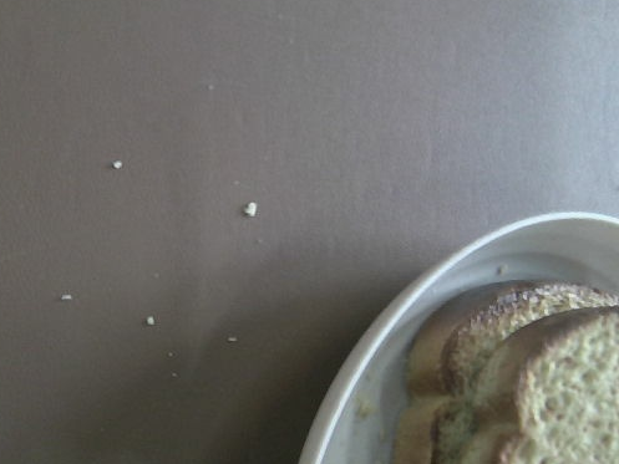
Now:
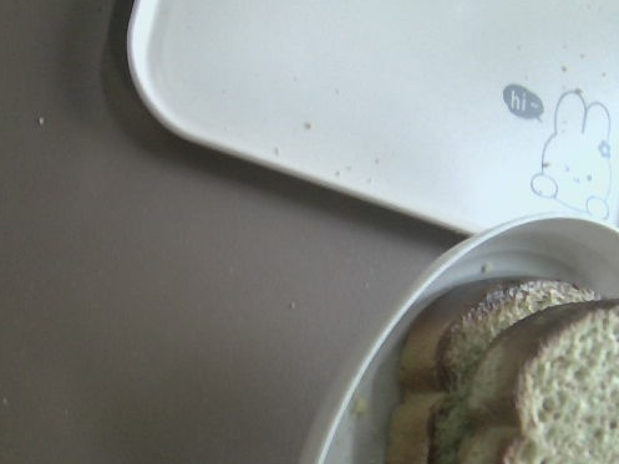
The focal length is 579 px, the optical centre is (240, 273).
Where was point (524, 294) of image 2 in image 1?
moved
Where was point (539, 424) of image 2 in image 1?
moved
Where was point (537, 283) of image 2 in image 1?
moved
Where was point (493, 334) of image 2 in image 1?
moved
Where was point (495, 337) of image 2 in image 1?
moved
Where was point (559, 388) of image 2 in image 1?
moved
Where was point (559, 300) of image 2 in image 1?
moved
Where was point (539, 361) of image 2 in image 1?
moved
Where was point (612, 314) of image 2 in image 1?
moved
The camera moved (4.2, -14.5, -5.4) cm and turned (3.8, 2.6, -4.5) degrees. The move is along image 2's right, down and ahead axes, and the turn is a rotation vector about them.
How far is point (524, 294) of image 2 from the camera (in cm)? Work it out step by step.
Same point in image 1: it moved, so can't triangulate
Estimated depth ~ 16.9 cm
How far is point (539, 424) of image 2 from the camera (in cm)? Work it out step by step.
Same point in image 1: it moved, so can't triangulate
Estimated depth ~ 14.3 cm
